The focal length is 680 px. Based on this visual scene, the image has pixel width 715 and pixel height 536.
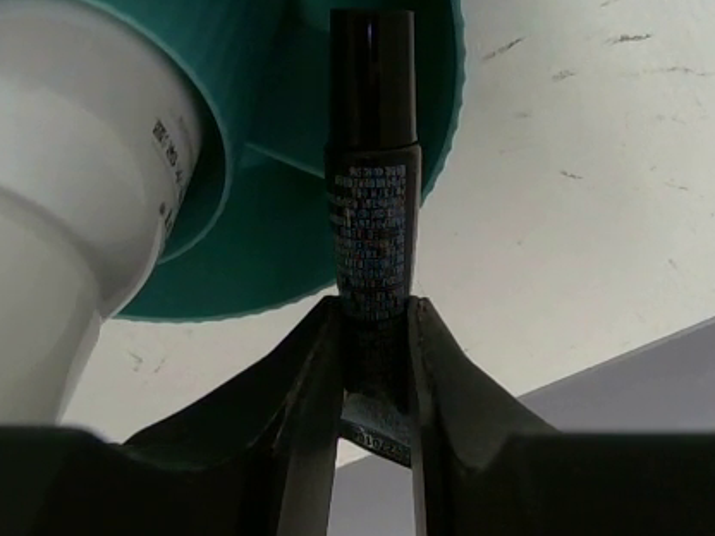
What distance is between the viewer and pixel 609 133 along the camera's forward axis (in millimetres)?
252

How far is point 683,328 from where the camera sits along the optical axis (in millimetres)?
333

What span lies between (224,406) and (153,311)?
0.11 m

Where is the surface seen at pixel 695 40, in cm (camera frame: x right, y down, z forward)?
(11.8, -8.0, 22.3)

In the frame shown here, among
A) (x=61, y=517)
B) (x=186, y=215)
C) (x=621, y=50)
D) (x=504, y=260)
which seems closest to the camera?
(x=61, y=517)

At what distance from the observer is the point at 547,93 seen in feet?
0.79

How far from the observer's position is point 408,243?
0.13m

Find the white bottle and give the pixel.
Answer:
(11, 200)

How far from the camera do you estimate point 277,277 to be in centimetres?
18.5

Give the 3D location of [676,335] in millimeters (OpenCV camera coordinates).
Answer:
(169, 36, 347)

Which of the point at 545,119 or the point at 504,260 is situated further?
the point at 504,260

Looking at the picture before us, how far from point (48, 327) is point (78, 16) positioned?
0.05 metres

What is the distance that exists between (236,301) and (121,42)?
0.304 feet

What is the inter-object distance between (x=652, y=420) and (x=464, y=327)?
4.86 inches

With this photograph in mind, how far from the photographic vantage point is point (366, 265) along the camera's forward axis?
0.13 metres

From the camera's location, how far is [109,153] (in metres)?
0.10

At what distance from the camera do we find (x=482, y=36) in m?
0.23

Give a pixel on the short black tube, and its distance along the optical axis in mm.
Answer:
(370,182), 122 mm
